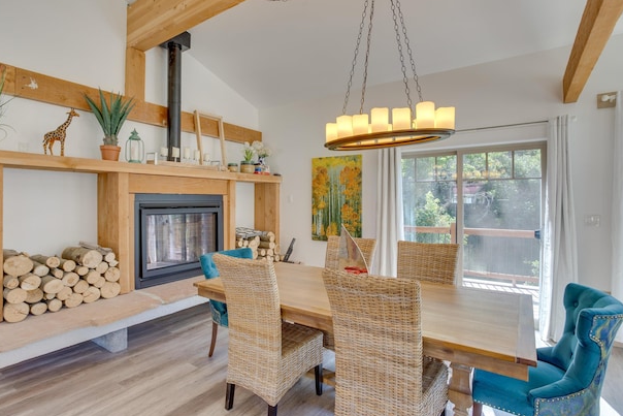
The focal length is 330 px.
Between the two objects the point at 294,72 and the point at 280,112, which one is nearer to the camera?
the point at 294,72

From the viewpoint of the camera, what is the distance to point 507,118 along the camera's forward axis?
333 centimetres

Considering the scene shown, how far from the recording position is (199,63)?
426 cm

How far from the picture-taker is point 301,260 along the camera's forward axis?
15.9ft

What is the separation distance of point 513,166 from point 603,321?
2.47 m

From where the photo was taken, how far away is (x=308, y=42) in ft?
11.9

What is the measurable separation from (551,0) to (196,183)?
3767mm

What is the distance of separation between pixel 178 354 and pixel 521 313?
8.54 feet

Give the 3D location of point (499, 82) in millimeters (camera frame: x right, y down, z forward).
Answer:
(1947, -1303, 3357)

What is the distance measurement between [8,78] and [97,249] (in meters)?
1.57

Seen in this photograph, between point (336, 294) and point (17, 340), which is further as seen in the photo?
point (17, 340)

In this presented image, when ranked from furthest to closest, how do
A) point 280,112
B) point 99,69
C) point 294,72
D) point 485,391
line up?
point 280,112 > point 294,72 > point 99,69 > point 485,391

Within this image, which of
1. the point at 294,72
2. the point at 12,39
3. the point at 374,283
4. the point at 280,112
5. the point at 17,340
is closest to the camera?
the point at 374,283

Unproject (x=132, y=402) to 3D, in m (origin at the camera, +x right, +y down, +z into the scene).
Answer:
(-1.18, 1.28, 2.16)

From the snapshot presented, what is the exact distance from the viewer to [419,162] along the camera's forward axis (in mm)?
4005

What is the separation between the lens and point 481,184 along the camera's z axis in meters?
3.61

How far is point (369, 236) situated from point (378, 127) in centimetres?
241

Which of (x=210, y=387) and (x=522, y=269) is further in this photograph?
(x=522, y=269)

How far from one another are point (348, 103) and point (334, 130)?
224cm

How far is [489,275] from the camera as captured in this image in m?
3.59

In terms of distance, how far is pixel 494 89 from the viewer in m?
3.39

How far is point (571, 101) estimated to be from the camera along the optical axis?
3.04 m

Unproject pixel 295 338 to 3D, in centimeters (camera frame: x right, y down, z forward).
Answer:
(-10, 82, 207)
